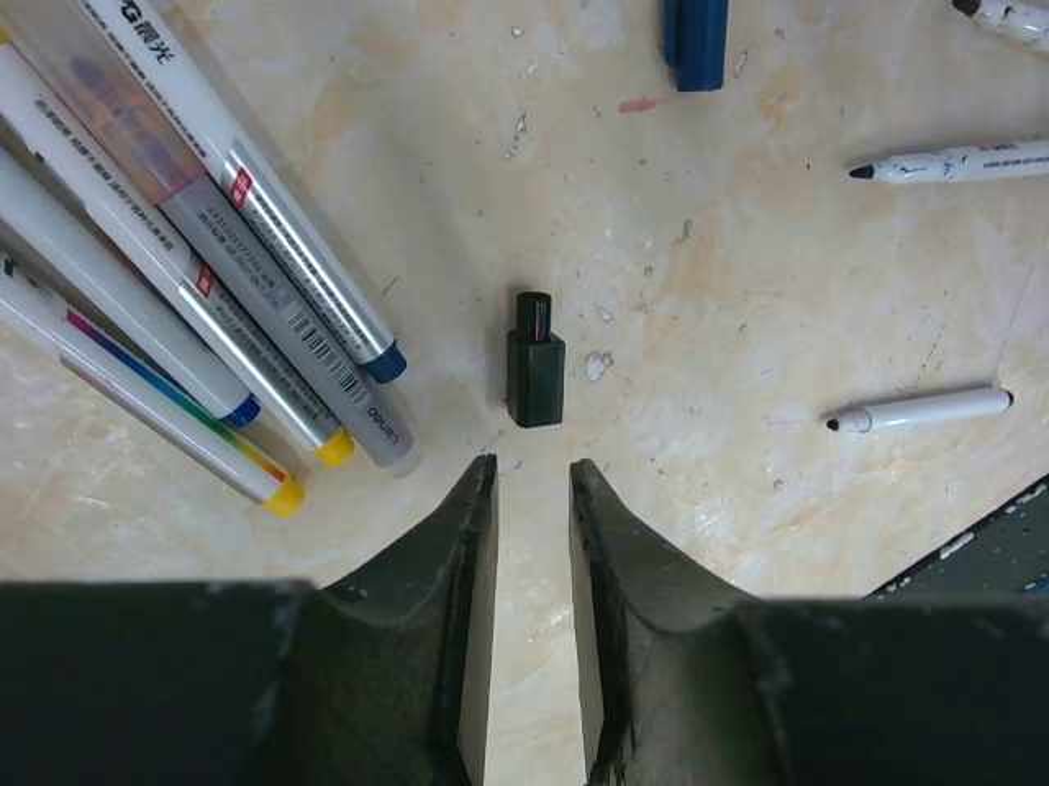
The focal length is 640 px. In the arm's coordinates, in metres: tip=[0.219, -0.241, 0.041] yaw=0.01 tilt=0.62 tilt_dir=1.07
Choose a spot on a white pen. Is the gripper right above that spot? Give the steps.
White pen: at (985, 402)
Going straight down, the gripper lands at: (501, 428)
Offset right in the picture ~ 0.192 m
Offset up in the picture ~ -0.018 m, ignoring height (the point only appears above the landing spot because of the viewpoint)
Picture right, in the arm's axes = (cos(yaw), sin(yaw)) = (cos(0.01), sin(0.01)) = (1.000, 0.010)
Picture up, in the arm's axes = (-sin(yaw), cos(yaw)) = (-0.010, 1.000)
Move = offset right * picture right + offset up * picture up = 0.192 * (1.000, 0.010) + (-0.018) * (-0.010, 1.000) = (0.192, -0.016) m
New position = tip + move = (0.219, -0.241) + (0.192, -0.016) = (0.411, -0.257) m
Distance to move = sqrt(0.192**2 + (-0.016)**2) = 0.193 m
Lined up (within 0.02 m)? 0.193 >= 0.02, so no
